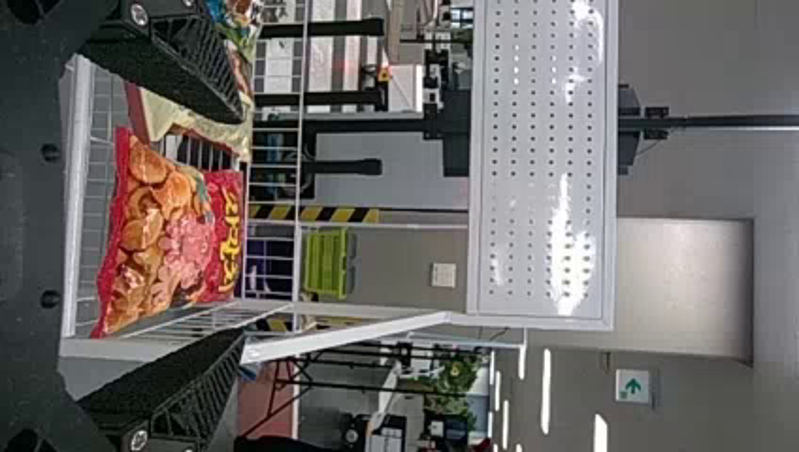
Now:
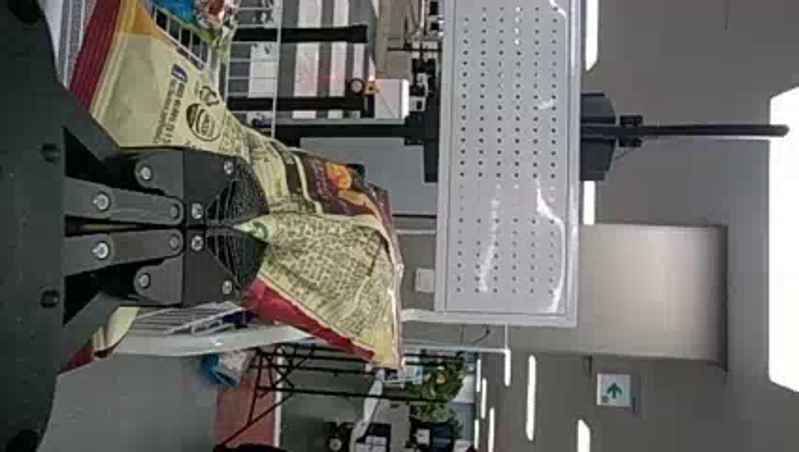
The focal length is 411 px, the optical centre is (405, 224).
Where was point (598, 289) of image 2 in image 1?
[618, 284]
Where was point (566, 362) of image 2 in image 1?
[582, 357]
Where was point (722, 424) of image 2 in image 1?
[747, 423]
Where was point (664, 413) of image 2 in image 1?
[684, 410]
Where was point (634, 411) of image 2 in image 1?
[653, 407]
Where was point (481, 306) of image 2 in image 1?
[514, 308]
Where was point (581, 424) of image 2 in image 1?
[598, 419]
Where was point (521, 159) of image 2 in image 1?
[555, 157]
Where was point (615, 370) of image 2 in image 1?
[634, 366]
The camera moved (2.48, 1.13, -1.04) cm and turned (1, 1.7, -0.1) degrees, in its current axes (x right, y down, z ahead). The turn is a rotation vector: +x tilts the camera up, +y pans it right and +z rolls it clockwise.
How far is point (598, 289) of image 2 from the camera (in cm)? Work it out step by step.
Match in image 1: (618, 284)
Lens distortion: small
Corrected for the turn = (618, 284) rotated by (-1, -1.7, 0.1) degrees = (603, 291)
Parallax in x = 603 - 598 = 5 px, too small to triangulate
Depth by eye ≈ 213.5 cm
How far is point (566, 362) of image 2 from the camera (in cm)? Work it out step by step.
Match in image 1: (582, 357)
Lens distortion: small
Corrected for the turn = (582, 357) rotated by (-1, -1.7, 0.1) degrees = (568, 364)
Parallax in x = 568 - 566 = 2 px, too small to triangulate
Depth by eye ≈ 332.8 cm
